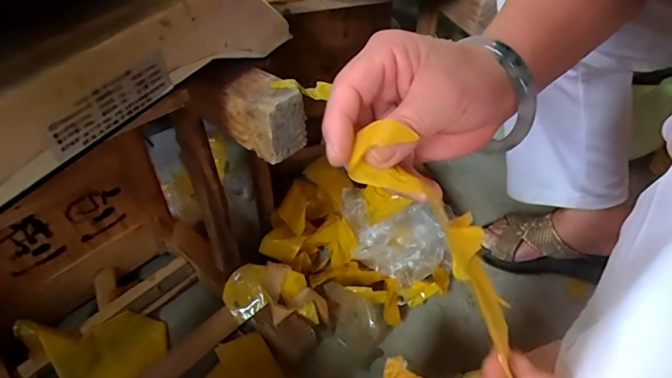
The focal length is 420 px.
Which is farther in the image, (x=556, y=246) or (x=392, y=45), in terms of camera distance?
(x=556, y=246)

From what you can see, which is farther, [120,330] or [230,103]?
[120,330]

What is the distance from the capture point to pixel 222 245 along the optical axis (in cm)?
53.3

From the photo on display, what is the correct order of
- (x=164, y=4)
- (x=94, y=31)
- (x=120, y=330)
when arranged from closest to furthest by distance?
(x=94, y=31) → (x=164, y=4) → (x=120, y=330)

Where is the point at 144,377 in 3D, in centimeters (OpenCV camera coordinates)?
(-23.2, 22.9, 51.6)

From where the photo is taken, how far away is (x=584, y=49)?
28.2 cm

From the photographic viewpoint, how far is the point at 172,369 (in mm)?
530

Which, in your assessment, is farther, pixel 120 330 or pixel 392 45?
pixel 120 330

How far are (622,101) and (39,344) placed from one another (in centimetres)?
72.5

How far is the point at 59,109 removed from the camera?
202 millimetres

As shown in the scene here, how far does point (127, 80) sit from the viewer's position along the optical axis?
0.232 metres

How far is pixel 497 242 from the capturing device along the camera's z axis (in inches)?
25.49

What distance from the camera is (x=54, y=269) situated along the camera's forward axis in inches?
22.25

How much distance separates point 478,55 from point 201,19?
16.9 cm

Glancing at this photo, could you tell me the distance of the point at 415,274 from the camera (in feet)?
1.735

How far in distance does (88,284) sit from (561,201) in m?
0.673

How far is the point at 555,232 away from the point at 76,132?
596mm

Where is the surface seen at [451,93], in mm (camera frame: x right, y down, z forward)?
(56, -47, 205)

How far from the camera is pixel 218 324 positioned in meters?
0.565

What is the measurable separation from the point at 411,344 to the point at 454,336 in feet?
0.210

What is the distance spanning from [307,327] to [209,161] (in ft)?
0.823

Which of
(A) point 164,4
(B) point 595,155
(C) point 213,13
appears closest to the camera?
(A) point 164,4

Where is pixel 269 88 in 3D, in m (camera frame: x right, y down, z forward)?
(-0.048, -0.072, 0.305)
